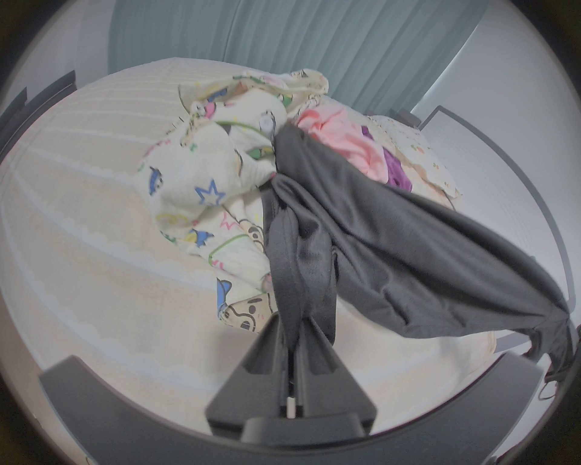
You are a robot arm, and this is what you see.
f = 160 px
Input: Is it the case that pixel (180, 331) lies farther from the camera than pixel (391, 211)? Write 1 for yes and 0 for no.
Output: 0
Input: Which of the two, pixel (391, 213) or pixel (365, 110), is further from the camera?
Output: pixel (365, 110)
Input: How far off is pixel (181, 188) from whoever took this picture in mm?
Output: 97
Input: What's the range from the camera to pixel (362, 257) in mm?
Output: 132
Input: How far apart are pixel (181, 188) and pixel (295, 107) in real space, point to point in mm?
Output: 172
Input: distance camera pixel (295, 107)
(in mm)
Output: 170
